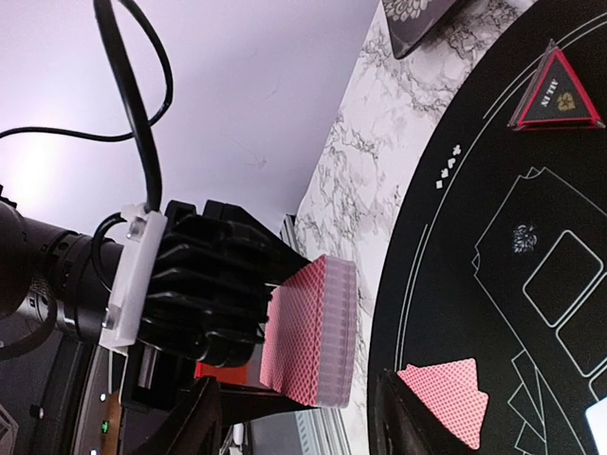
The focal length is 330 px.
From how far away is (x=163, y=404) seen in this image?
0.125 m

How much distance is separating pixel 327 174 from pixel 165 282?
452 mm

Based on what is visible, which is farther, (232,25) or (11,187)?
(11,187)

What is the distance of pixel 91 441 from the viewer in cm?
353.0

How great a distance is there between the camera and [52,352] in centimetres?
348.7

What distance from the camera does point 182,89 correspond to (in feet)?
1.662

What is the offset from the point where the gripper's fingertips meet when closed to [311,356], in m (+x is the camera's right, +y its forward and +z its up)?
(0.005, 0.029, -0.001)

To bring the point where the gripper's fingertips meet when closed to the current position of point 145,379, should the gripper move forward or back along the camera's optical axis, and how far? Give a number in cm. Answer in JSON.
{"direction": "forward", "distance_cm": 2.8}

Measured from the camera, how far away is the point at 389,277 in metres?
0.299

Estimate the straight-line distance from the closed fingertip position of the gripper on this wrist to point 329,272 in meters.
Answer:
0.052

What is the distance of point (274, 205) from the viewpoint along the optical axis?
692 millimetres

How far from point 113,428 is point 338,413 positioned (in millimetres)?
5901

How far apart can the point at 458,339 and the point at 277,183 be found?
50.7 centimetres

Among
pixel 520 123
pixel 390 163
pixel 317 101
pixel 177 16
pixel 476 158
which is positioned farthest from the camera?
pixel 317 101

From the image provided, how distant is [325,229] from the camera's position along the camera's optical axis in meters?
0.477

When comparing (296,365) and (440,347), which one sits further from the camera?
(440,347)

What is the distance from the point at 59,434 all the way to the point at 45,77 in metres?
4.736

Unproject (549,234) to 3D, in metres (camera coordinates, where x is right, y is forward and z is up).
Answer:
(0.145, 0.148, -0.005)

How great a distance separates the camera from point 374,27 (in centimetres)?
42.4

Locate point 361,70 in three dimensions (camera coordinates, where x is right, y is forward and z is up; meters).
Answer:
(0.099, 0.445, 0.231)

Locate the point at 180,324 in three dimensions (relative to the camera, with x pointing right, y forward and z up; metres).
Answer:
(-0.026, 0.069, -0.023)

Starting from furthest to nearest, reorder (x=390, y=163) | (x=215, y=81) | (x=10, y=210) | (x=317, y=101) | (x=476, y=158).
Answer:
(x=317, y=101), (x=215, y=81), (x=390, y=163), (x=476, y=158), (x=10, y=210)

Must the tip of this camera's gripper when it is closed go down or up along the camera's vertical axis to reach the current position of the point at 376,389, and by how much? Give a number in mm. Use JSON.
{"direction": "down", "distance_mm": 102}

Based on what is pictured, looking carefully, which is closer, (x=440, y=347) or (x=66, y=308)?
(x=66, y=308)

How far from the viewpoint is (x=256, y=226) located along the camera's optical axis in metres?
0.160

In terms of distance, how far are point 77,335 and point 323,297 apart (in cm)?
12.2

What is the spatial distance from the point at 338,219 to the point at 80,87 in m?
0.508
